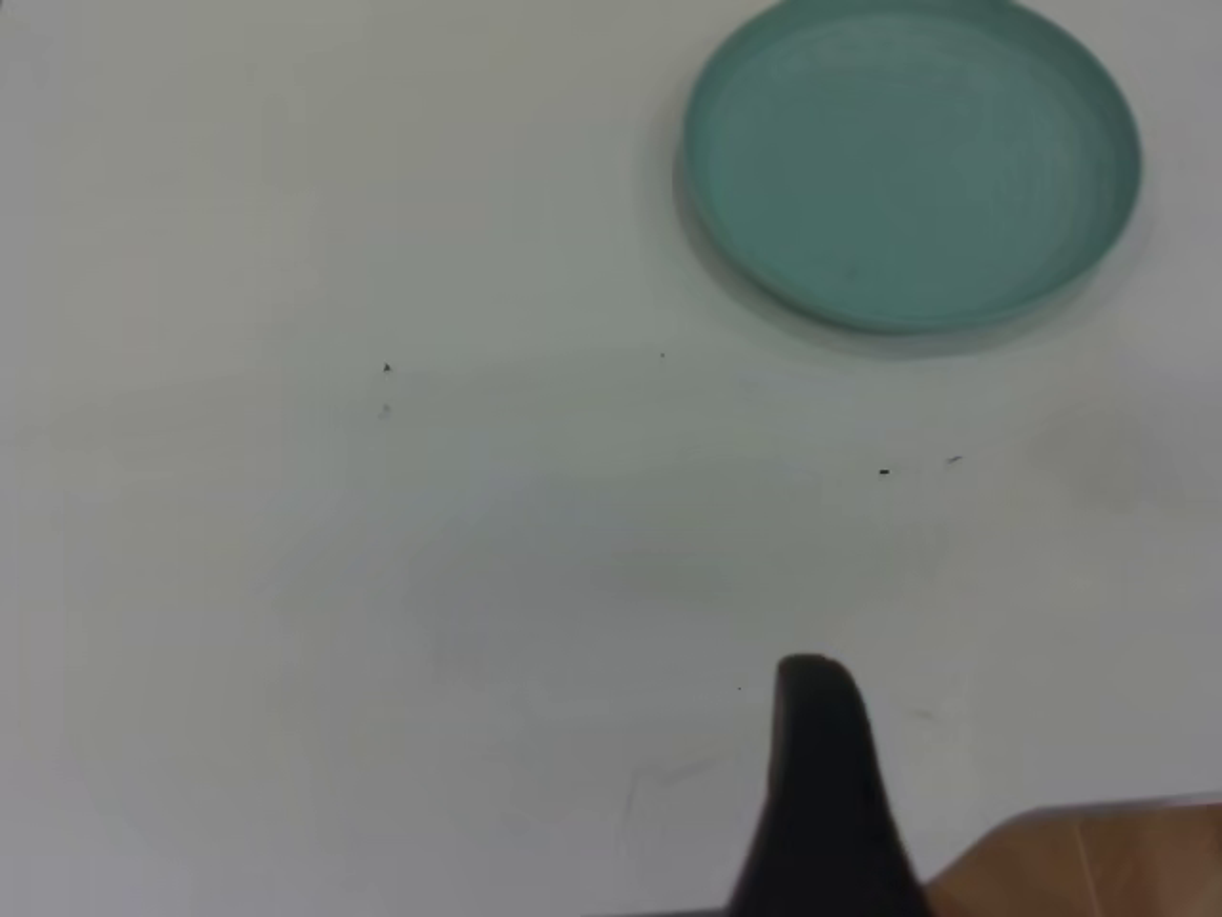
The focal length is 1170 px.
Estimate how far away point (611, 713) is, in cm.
42.8
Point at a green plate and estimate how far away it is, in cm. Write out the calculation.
Pixel: (909, 163)
Edge pixels: (684, 166), (1138, 166)
Apparent span = 1138 − 684 = 454 px
True span ≈ 19.6 cm
Depth = focal length × true span ÷ apparent span = 1170 × 19.6 ÷ 454 = 50.5 cm
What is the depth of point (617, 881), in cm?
40.3
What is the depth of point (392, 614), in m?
0.45
